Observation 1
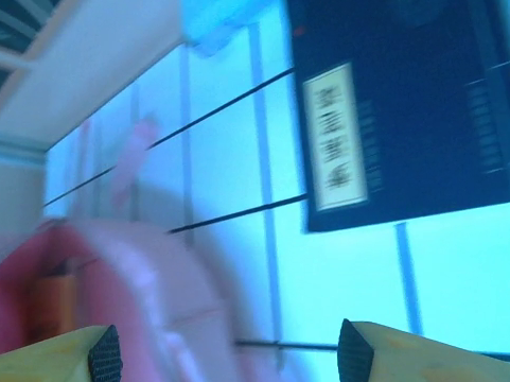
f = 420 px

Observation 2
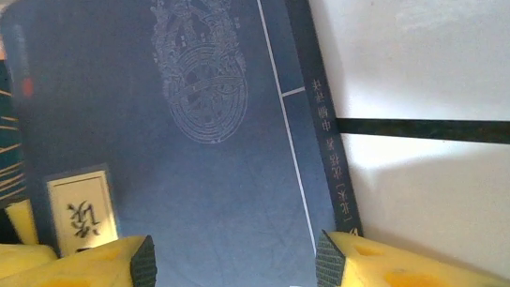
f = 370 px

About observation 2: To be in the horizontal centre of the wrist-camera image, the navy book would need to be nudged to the right.
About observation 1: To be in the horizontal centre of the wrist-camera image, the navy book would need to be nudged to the left.
